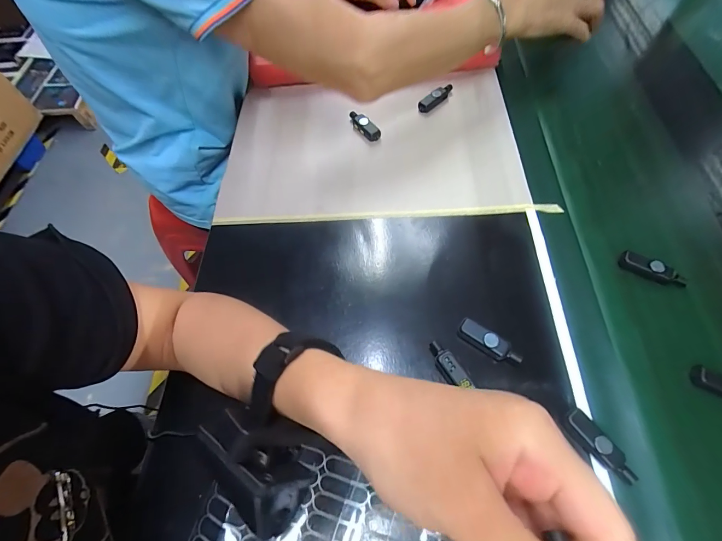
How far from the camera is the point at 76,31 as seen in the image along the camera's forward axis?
1.244 feet

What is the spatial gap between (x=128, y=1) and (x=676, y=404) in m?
0.633

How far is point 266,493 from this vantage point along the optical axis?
15.2 centimetres

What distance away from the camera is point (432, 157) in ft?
1.471

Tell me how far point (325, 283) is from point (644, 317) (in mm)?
309

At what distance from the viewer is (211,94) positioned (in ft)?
1.558

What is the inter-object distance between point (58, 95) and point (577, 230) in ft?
7.927

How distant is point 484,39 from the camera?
398 millimetres

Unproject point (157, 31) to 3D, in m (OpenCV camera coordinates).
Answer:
(-0.224, -0.263, 0.376)

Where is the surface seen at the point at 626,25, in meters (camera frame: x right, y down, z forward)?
(0.593, -0.548, 0.763)

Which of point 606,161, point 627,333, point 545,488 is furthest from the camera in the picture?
point 606,161

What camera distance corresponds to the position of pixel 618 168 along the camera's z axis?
1.360ft

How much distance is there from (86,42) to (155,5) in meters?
0.126

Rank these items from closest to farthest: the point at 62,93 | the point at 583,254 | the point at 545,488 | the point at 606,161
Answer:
the point at 545,488 < the point at 583,254 < the point at 606,161 < the point at 62,93

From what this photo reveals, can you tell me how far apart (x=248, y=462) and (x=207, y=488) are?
0.156 m

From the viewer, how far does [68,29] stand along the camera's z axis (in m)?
0.378

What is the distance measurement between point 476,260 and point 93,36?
49.2 cm

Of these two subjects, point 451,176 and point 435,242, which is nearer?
point 435,242

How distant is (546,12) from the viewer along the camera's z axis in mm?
413

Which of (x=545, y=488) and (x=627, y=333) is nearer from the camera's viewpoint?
(x=545, y=488)

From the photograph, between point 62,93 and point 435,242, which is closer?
point 435,242

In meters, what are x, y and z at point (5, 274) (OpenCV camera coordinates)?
(-0.201, 0.002, 0.193)

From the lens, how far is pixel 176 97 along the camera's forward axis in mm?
479
